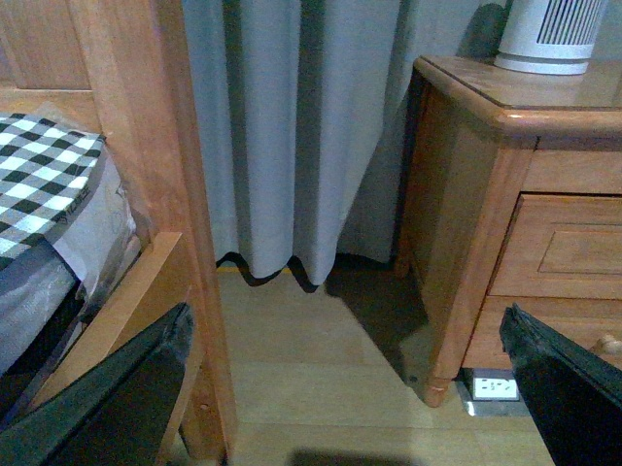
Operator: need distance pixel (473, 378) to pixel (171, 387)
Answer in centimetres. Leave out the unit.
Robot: 68.3
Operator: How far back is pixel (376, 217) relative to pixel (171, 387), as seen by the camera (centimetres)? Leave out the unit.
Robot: 80.6
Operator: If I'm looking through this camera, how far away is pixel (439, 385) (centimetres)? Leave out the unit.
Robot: 62.4
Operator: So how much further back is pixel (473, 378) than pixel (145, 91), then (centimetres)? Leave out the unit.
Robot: 37.4
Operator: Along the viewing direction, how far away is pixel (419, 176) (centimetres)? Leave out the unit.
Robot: 74.6
